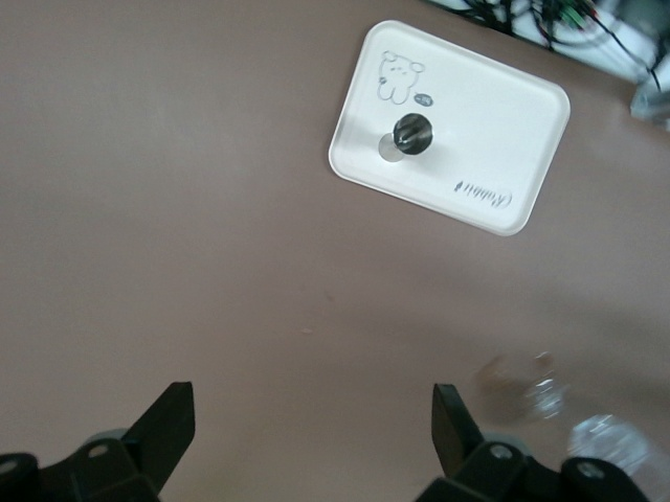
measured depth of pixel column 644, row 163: 0.60 meters
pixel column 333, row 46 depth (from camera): 0.55 meters
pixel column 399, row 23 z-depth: 0.55 meters
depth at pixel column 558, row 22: 0.56 meters
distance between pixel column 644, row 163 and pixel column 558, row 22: 0.25 meters
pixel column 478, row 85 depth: 0.57 meters
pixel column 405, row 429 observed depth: 0.64 meters
